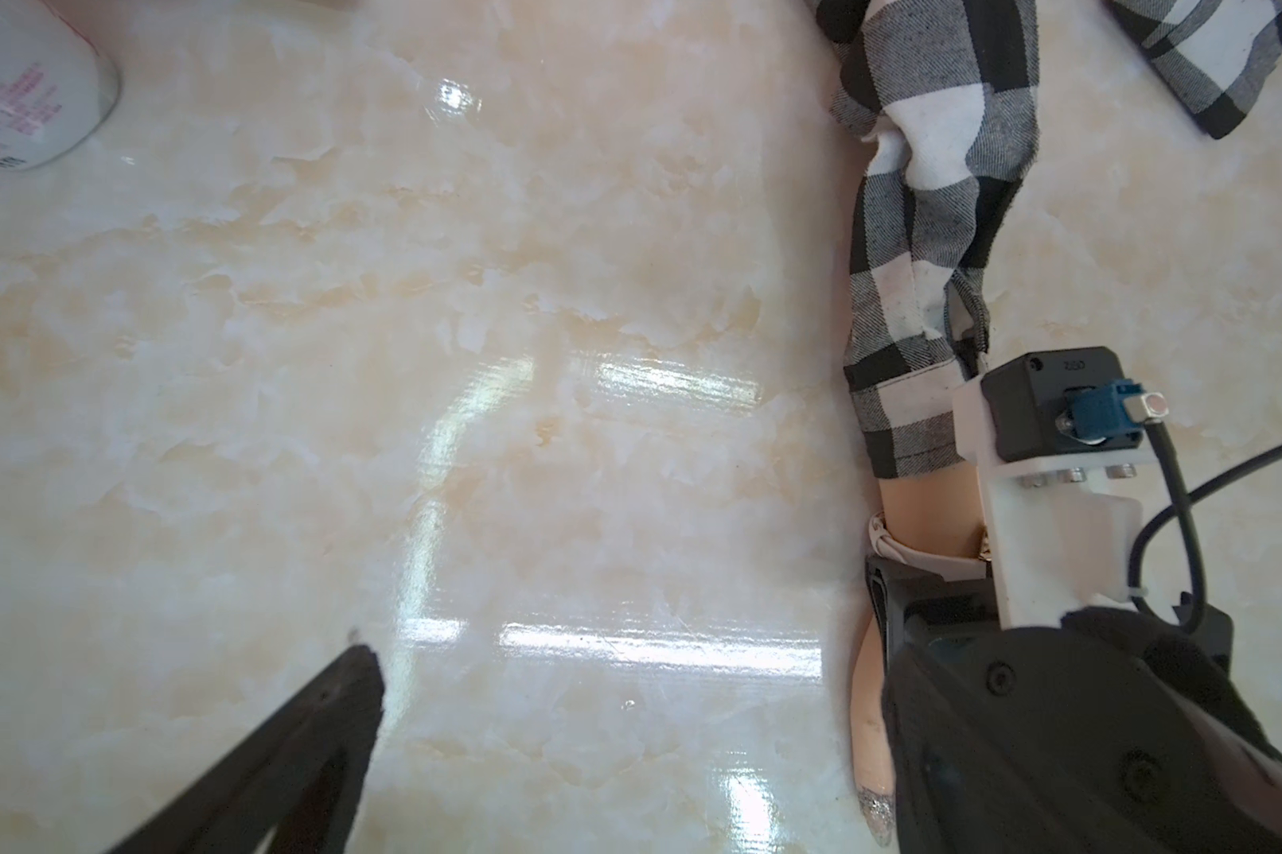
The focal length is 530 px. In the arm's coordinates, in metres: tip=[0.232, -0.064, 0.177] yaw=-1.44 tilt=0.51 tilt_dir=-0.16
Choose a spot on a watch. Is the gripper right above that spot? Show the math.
Watch: at (917, 554)
Going straight down, the gripper lands at: (589, 487)
Offset right in the image: about 0.139 m
Offset up in the image: about -0.024 m
Image right, in the arm's axes = (cos(yaw), sin(yaw)) = (cos(-1.44), sin(-1.44)) = (0.130, -0.991)
Image up, in the arm's axes = (-sin(yaw), cos(yaw)) = (0.991, 0.130)
Move = offset right * image right + offset up * image up = 0.139 * (0.130, -0.991) + (-0.024) * (0.991, 0.130) = (-0.006, -0.141) m
Target = tip + move = (0.232, -0.064) + (-0.006, -0.141) = (0.226, -0.205) m
Length of the move = sqrt((-0.006)^2 + (-0.141)^2) = 0.141 m
Lined up (within 0.02 m)? 0.141 >= 0.02, so no
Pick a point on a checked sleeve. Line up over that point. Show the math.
Checked sleeve: at (933, 273)
Going straight down, the gripper lands at: (589, 487)
Offset right in the image: about 0.143 m
Offset up in the image: about 0.089 m
Image right, in the arm's axes = (cos(yaw), sin(yaw)) = (cos(-1.44), sin(-1.44)) = (0.130, -0.991)
Image up, in the arm's axes = (-sin(yaw), cos(yaw)) = (0.991, 0.130)
Move = offset right * image right + offset up * image up = 0.143 * (0.130, -0.991) + 0.089 * (0.991, 0.130) = (0.107, -0.130) m
Target = tip + move = (0.232, -0.064) + (0.107, -0.130) = (0.339, -0.194) m
Length of the move = sqrt(0.107^2 + (-0.130)^2) = 0.168 m
Lined up already (within 0.02 m)? 0.168 >= 0.02, so no
